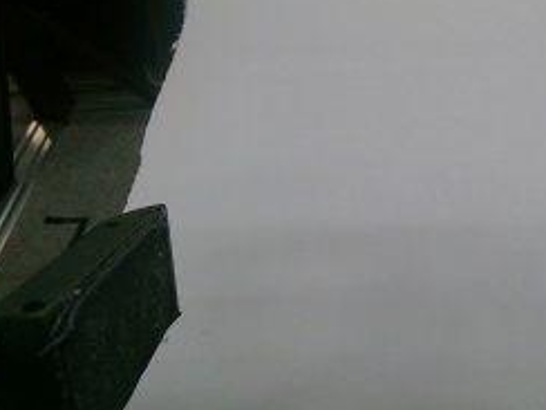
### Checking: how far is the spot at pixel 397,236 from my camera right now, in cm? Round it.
roughly 17 cm

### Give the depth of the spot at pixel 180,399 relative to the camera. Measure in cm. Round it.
roughly 14 cm

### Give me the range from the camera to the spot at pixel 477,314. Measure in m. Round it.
roughly 0.14 m

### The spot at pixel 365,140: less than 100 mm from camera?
no

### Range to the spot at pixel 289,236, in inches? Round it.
roughly 7 in

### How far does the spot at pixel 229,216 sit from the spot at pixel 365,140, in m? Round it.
roughly 0.07 m

